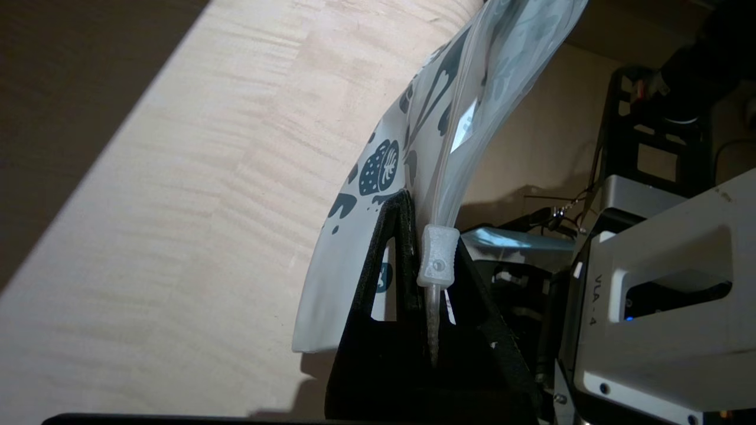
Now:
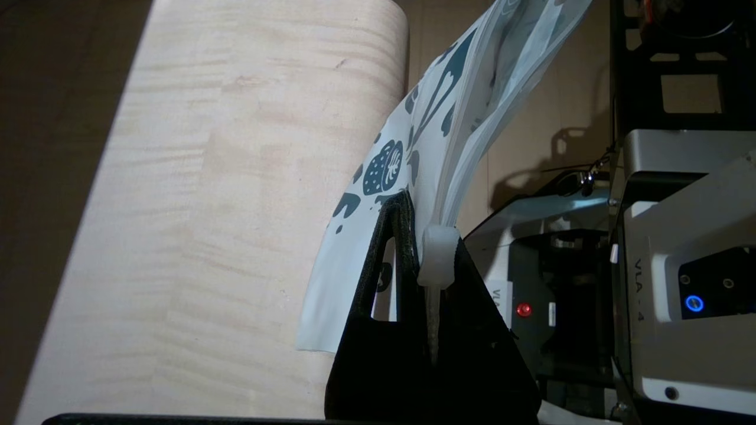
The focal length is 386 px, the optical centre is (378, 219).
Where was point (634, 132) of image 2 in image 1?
[613, 176]
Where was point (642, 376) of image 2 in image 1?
[585, 370]
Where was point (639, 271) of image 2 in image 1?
[599, 284]
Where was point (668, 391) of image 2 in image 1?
[602, 386]
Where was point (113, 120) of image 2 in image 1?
out of view
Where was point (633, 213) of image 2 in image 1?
[600, 239]
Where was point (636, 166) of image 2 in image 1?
[610, 203]
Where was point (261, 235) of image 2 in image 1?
[341, 127]
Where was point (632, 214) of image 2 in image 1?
[600, 240]
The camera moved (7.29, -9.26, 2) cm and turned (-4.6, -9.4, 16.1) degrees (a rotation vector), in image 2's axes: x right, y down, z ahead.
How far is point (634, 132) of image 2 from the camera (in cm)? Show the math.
Same point in image 1: (613, 176)
Lens distortion: small
Without the rotation = (613, 176) rotated by (4.6, 9.4, -16.1) degrees = (686, 54)
Parallax in y = 54 - 132 = -78 px
Pixels from centre = 54 - 219 = -165 px
Depth = (focal length * move down - pixels from centre * move ahead) / parallax = (386 * (-9.26) - (-165) * 2) / (-78) = (-3574.36 - (-330)) / (-78) = -3244.36 / (-78) = 41.6 cm
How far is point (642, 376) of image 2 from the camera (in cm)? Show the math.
Same point in image 1: (585, 370)
Lens distortion: small
Without the rotation = (585, 370) rotated by (4.6, 9.4, -16.1) degrees = (703, 273)
Parallax in y = 273 - 376 = -103 px
Pixels from centre = 273 - 219 = 54 px
Depth = (focal length * move down - pixels from centre * move ahead) / parallax = (386 * (-9.26) - 54 * 2) / (-103) = (-3574.36 - 108) / (-103) = -3682.36 / (-103) = 35.8 cm
